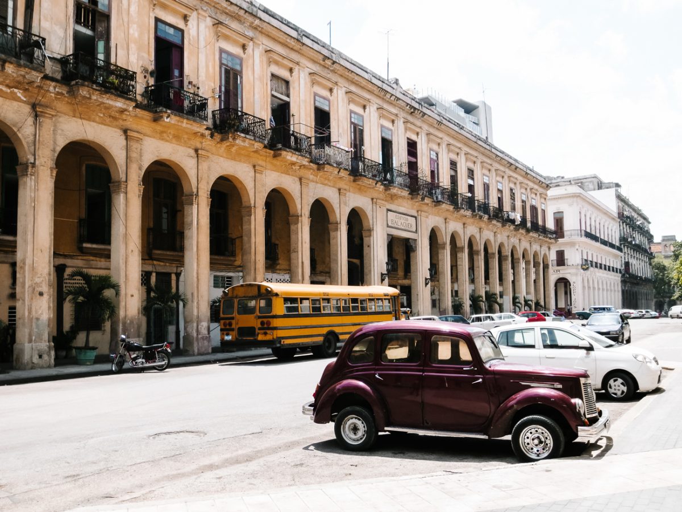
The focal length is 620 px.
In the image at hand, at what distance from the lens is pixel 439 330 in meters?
7.21

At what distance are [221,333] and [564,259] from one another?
182 feet

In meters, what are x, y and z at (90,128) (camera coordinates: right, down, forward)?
(-7.80, -3.97, 19.19)

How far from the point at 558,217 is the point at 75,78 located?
196 ft

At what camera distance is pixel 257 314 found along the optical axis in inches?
780

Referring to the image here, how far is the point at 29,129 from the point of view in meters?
17.4

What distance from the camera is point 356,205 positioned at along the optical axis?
103ft

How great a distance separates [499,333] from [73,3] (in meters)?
16.3

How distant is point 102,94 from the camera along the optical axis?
18609 mm

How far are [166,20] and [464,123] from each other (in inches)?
1695

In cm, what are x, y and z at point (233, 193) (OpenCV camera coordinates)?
(-502, -290, 2873)

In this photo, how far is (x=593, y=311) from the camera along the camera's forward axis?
188ft

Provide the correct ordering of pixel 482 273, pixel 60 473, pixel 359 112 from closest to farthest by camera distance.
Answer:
pixel 60 473 < pixel 359 112 < pixel 482 273

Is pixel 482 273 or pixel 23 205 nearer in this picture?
pixel 23 205

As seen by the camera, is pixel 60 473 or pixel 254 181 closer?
pixel 60 473

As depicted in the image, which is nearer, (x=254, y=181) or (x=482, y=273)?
(x=254, y=181)

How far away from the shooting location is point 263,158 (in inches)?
1009

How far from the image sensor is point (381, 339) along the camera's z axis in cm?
748

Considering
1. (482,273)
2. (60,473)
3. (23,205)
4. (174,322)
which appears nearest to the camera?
(60,473)

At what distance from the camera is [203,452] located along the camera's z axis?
755 centimetres

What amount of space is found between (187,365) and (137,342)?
1.74 metres

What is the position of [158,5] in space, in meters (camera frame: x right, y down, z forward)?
(-6.52, -8.95, 22.06)

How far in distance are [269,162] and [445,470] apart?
20823mm
